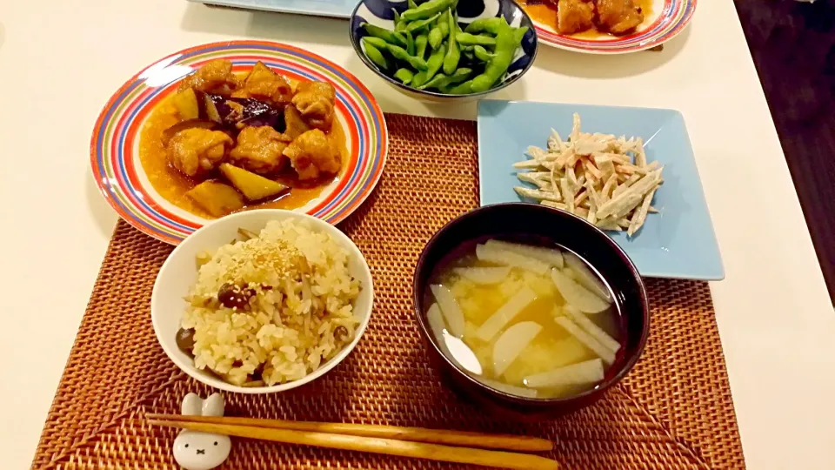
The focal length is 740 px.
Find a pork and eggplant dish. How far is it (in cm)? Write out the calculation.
Location: (243, 140)
Edges: (140, 149), (344, 133)
Apparent size = √((344 − 140)² + (149 − 133)²) = 205 px
True size ≈ 13.3 cm
Distance from the camera = focal length × true size / apparent size = 740 × 13.3 / 205 = 48.0 cm
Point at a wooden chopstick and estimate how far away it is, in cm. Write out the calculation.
Location: (377, 432)
Edges: (148, 414), (551, 446)
Apparent size = √((551 − 148)² + (446 − 414)²) = 404 px
True size ≈ 20.9 cm
Distance from the camera = focal length × true size / apparent size = 740 × 20.9 / 404 = 38.3 cm
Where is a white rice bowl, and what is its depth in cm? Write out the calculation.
Location: (277, 305)
Edges: (153, 320), (370, 282)
Apparent size = √((370 − 153)² + (320 − 282)²) = 220 px
True size ≈ 11.4 cm
Distance from the camera = focal length × true size / apparent size = 740 × 11.4 / 220 = 38.3 cm
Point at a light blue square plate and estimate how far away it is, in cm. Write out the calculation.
Location: (663, 144)
Edges: (478, 105), (715, 236)
Apparent size = √((715 − 478)² + (236 − 105)²) = 271 px
True size ≈ 18.0 cm
Distance from the camera = focal length × true size / apparent size = 740 × 18.0 / 271 = 49.2 cm
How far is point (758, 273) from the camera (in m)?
0.48
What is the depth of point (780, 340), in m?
0.45
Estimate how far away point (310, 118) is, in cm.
49.6
